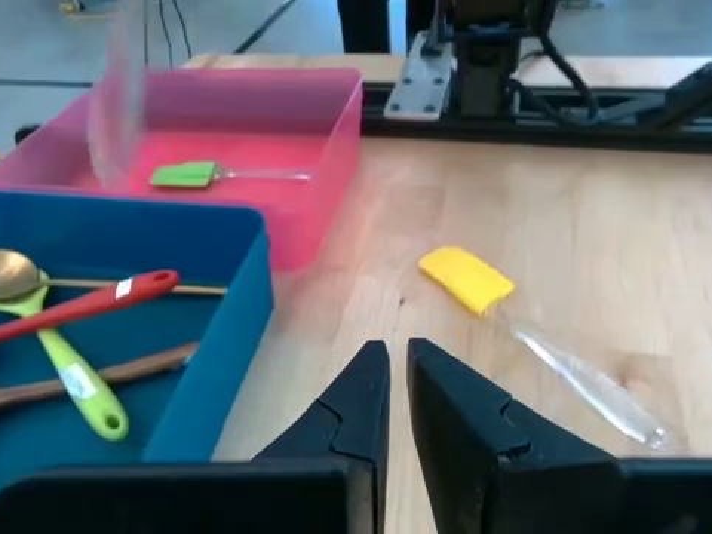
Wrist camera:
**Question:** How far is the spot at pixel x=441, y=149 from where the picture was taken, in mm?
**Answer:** 420

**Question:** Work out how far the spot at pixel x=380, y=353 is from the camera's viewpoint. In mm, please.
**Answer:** 95

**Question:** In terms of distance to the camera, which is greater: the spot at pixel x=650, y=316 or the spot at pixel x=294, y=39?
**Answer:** spot at pixel x=294, y=39

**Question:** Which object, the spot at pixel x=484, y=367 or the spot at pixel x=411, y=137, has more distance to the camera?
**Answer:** spot at pixel x=411, y=137

